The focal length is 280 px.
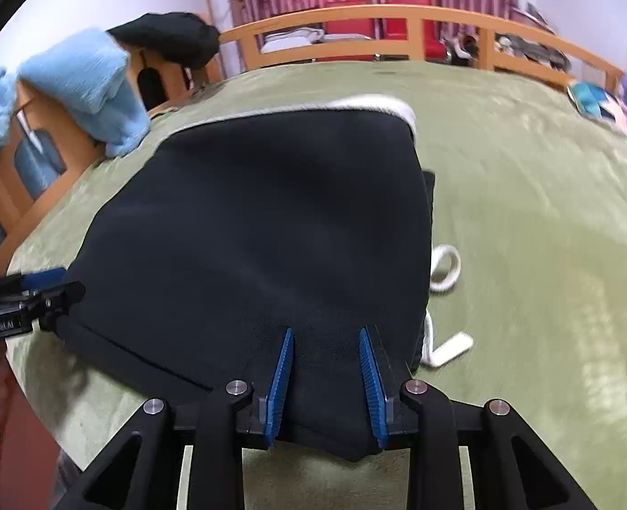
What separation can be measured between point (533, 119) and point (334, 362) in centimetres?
65.9

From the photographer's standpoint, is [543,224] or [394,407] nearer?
[394,407]

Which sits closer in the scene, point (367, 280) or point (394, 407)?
point (394, 407)

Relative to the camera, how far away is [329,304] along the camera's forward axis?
13.5cm

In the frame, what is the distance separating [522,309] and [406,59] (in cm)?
103.6

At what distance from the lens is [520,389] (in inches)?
4.61

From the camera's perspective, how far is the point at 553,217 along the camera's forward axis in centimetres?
20.7

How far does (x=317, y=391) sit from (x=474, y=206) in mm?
225

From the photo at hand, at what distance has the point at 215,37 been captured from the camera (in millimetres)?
732

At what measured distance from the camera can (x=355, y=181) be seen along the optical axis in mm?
160

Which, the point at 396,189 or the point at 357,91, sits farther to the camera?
the point at 357,91

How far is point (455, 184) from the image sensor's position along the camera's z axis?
0.263 meters

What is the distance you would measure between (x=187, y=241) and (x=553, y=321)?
0.263 m

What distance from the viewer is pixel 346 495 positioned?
9.9cm

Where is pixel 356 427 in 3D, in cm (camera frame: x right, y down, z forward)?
(1.7, 6.9, 9.5)

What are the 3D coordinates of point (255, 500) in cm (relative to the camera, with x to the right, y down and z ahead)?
(-3.3, 12.7, 10.1)

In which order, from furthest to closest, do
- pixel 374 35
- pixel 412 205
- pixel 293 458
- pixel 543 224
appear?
pixel 374 35, pixel 543 224, pixel 412 205, pixel 293 458

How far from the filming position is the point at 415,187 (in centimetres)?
15.4

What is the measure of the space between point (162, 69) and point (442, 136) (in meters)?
1.015

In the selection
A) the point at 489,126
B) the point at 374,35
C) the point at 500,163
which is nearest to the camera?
the point at 500,163

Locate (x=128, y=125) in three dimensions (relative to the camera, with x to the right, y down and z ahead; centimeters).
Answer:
(-51.7, -36.3, 58.9)

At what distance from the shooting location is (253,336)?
130 mm

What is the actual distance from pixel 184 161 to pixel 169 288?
14.2 cm
